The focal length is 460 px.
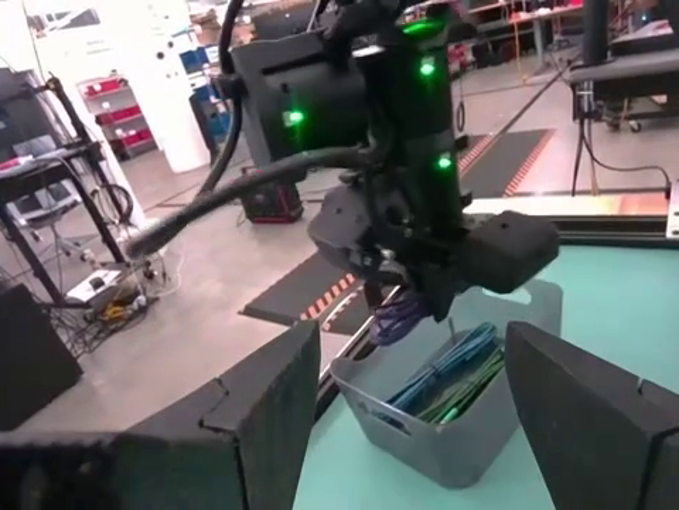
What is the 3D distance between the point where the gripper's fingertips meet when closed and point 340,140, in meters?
0.17

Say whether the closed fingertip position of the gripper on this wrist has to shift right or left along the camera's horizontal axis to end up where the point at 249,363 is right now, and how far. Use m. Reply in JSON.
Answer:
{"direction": "left", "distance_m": 0.034}

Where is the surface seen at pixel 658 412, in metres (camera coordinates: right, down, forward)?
(0.044, 0.022, 0.060)

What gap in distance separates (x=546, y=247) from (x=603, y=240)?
15.36 inches

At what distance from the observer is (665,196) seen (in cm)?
60.1

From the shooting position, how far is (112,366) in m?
2.35

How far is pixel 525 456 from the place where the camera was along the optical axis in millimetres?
377

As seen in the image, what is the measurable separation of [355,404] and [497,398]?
124 millimetres

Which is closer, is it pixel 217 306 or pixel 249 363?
pixel 249 363

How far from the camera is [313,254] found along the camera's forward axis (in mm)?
2796

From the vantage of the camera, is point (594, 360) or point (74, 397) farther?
point (74, 397)

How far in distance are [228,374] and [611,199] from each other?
0.72m

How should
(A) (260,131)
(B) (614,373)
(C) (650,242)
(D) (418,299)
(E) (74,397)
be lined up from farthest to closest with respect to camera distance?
(E) (74,397) > (C) (650,242) > (D) (418,299) > (A) (260,131) > (B) (614,373)

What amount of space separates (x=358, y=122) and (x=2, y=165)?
3.38m

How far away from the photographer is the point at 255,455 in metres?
0.06

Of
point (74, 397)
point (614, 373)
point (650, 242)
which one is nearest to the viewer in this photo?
point (614, 373)

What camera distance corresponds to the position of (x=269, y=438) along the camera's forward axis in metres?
0.07

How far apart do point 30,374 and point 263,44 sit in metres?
2.44

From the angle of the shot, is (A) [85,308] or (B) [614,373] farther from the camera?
(A) [85,308]

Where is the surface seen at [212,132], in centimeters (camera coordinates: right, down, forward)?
(-128.9, -125.6, 481.7)

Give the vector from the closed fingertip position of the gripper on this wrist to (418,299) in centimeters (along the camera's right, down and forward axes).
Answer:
(4.1, 1.3, 23.1)

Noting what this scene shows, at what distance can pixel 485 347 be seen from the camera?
466mm

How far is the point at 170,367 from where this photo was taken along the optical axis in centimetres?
219.2

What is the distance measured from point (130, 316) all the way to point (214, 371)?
3.263ft

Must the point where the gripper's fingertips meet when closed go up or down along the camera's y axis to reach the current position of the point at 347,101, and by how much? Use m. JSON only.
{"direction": "up", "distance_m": 0.103}

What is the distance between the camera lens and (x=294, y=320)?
7.161ft

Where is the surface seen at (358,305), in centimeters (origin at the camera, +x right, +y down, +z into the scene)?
(9.2, 23.1, 210.7)
